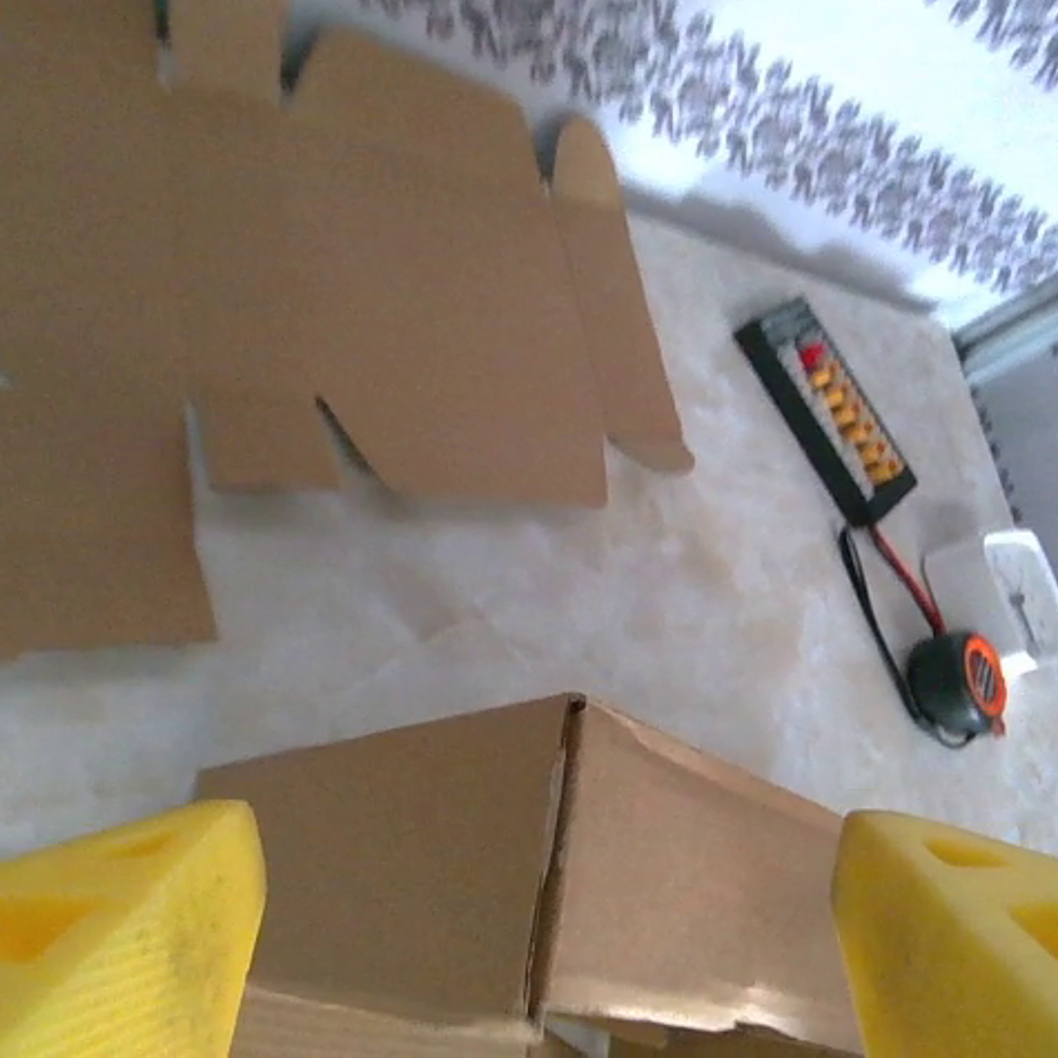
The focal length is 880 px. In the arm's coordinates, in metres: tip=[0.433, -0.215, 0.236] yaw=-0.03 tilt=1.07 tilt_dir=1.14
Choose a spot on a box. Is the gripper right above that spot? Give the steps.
Box: at (495, 869)
Going straight down, the gripper lands at: (111, 929)
Offset right in the image ≈ 0.026 m
Offset up in the image ≈ 0.005 m
Image right, in the arm's axes = (cos(yaw), sin(yaw)) = (cos(-0.03), sin(-0.03)) = (1.000, -0.030)
Image up, in the arm's axes = (-sin(yaw), cos(yaw)) = (0.030, 1.000)
Move = offset right × image right + offset up × image up = 0.026 × (1.000, -0.030) + 0.005 × (0.030, 1.000) = (0.026, 0.004) m
Target = tip + move = (0.433, -0.215) + (0.026, 0.004) = (0.459, -0.211) m
Length of the move = √(0.026² + 0.004²) = 0.026 m
Lined up (within 0.02 m)? 0.026 ≥ 0.02, so no
